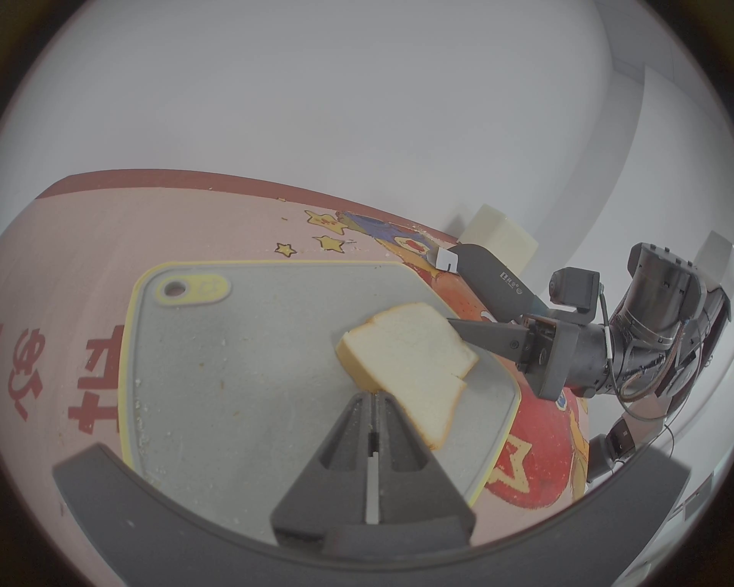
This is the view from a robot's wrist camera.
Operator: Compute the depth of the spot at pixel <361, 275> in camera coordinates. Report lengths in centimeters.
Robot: Its depth is about 18.7 cm.
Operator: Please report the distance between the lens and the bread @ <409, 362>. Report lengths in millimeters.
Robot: It's roughly 106 mm from the lens.
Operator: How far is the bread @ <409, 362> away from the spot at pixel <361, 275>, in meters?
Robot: They're about 0.102 m apart.
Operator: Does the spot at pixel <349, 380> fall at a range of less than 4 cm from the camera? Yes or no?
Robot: No.
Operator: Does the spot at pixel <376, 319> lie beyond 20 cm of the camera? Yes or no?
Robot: No.
